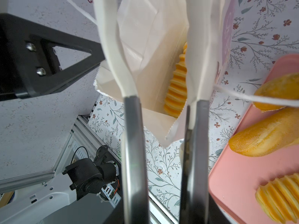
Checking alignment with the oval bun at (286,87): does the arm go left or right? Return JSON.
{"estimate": "right"}
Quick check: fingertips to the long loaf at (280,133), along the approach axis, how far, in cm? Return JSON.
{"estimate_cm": 13.5}
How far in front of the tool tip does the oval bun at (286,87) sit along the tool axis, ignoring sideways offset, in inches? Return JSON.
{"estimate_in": 7.1}
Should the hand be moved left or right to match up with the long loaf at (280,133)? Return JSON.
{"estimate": "right"}
